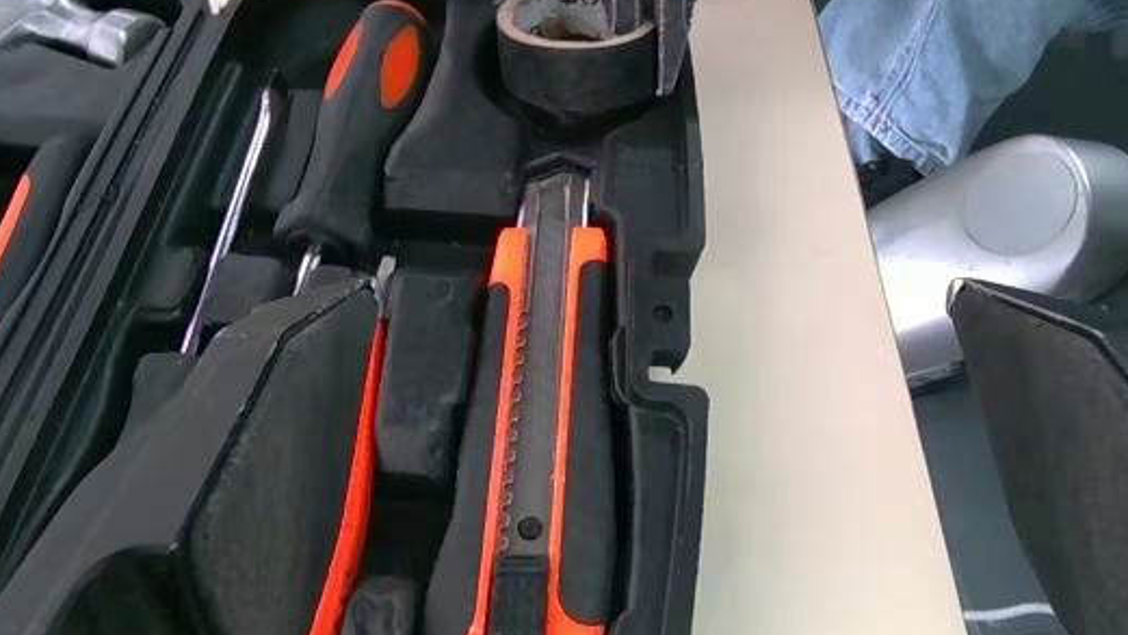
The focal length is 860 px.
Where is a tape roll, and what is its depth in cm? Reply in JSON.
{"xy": [583, 76], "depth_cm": 23.3}
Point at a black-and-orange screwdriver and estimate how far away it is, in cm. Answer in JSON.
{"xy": [516, 610], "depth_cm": 17.1}
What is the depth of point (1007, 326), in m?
0.091
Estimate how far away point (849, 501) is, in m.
0.199
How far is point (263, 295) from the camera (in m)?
0.202
